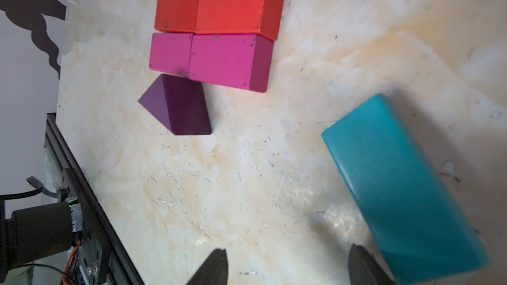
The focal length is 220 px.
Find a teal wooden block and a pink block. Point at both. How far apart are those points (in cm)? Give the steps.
Teal wooden block: at (430, 247), depth ≈ 7.5 cm
Pink block: at (229, 59), depth ≈ 13.2 cm
Gap across the image ≈ 11.2 cm
Depth gap = 13.2 - 7.5 = 5.7 cm
Total distance = √(gap across the image² + depth gap²) = √(11.2² + 5.7²) = 12.6 cm
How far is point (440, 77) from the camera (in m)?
0.085
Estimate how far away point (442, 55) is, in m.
0.085
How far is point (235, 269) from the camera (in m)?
0.151
